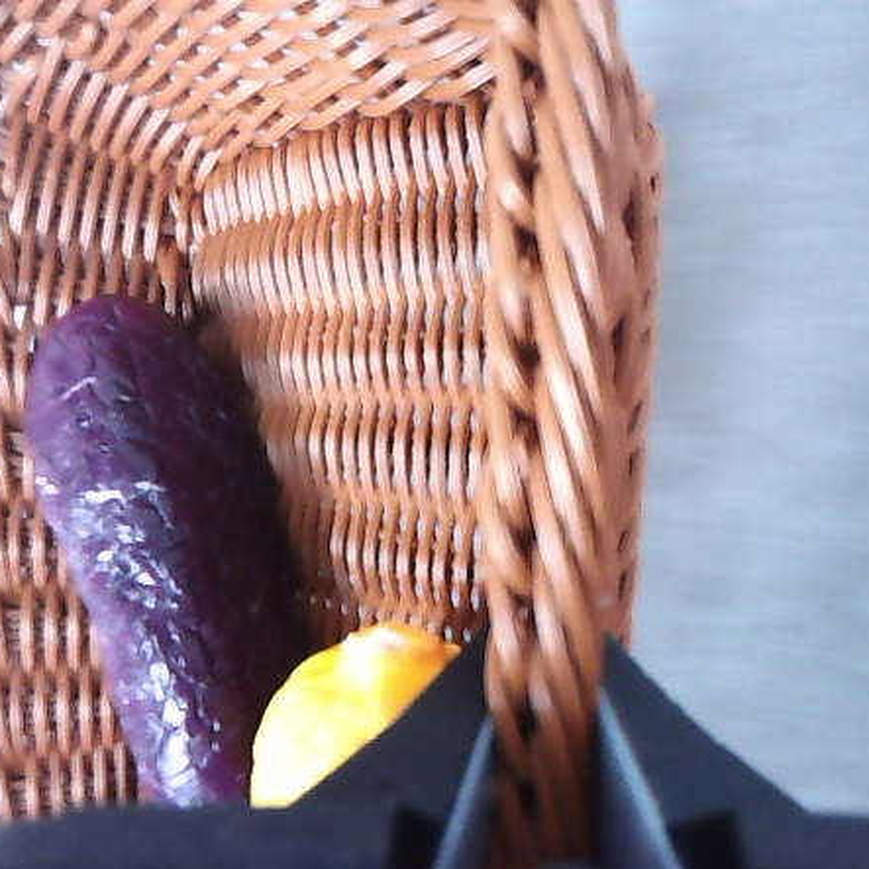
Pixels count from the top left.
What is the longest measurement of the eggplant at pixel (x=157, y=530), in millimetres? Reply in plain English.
Physically, the eggplant at pixel (x=157, y=530) is about 107 mm in length.
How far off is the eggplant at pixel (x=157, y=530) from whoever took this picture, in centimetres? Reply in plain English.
The estimated depth of the eggplant at pixel (x=157, y=530) from the camera is 18.6 cm.
